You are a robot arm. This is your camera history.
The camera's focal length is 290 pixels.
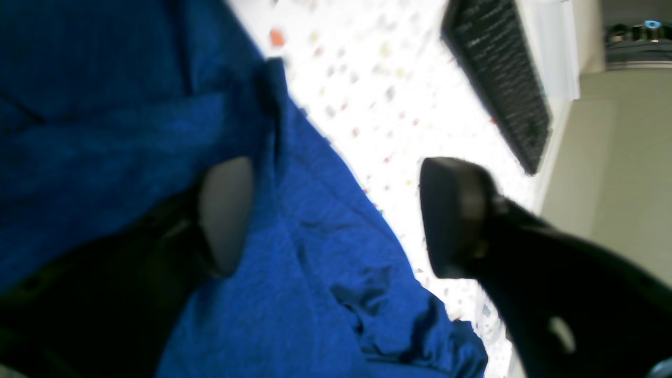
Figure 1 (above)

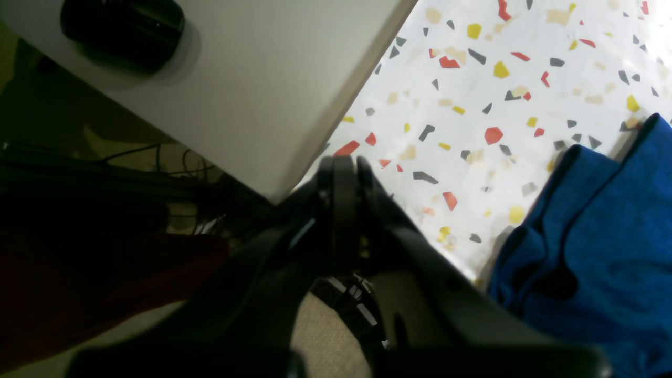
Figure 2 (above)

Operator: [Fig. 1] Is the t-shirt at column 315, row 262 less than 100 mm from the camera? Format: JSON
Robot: {"value": false}
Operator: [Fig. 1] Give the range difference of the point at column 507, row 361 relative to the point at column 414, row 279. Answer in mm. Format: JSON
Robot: {"value_mm": 307}
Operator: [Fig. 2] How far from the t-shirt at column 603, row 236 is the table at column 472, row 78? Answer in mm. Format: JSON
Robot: {"value_mm": 149}
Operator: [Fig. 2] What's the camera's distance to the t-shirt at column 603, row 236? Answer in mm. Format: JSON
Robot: {"value_mm": 202}
